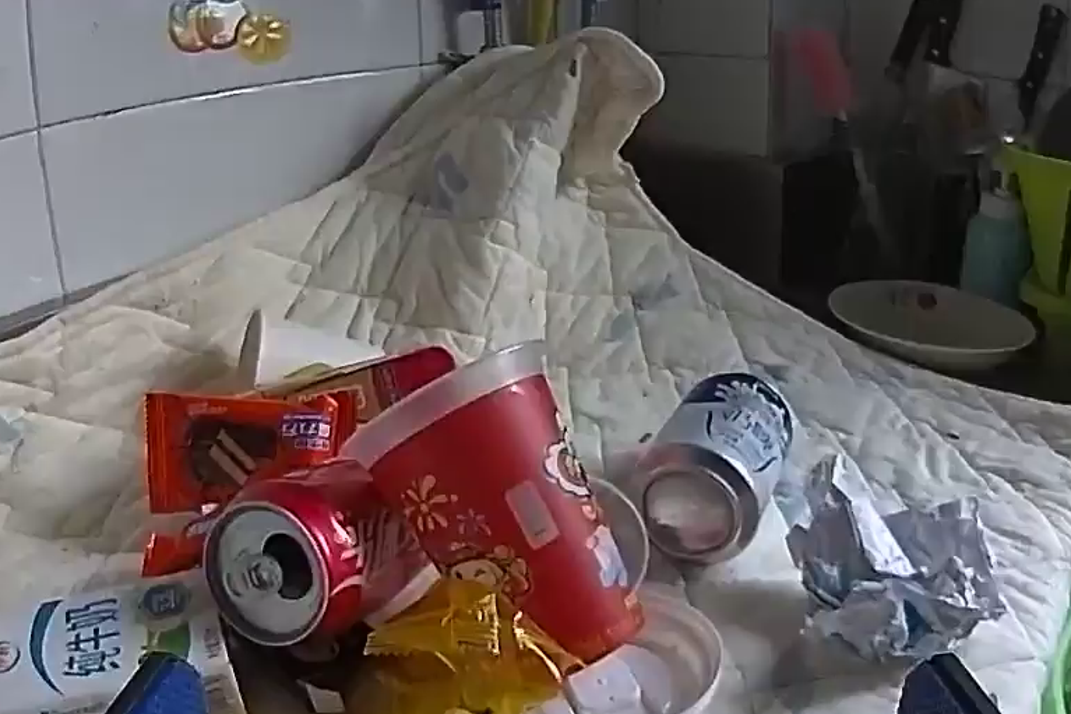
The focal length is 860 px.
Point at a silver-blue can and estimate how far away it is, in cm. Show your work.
Position in the image: (722, 468)
Endpoints: (662, 426), (766, 508)
Apparent size = sqrt((766 - 662)^2 + (508 - 426)^2) = 132 px
Physical size: about 6.2 cm
Depth = focal length * physical size / apparent size = 860 * 6.2 / 132 = 40.4 cm
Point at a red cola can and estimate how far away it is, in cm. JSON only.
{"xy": [282, 552], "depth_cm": 29.9}
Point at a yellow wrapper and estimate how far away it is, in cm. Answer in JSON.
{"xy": [464, 650], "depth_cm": 25.6}
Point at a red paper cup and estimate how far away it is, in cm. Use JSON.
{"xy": [520, 510], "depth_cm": 30.2}
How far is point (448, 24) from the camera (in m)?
0.674
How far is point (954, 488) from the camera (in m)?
0.464
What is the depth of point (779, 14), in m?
0.797
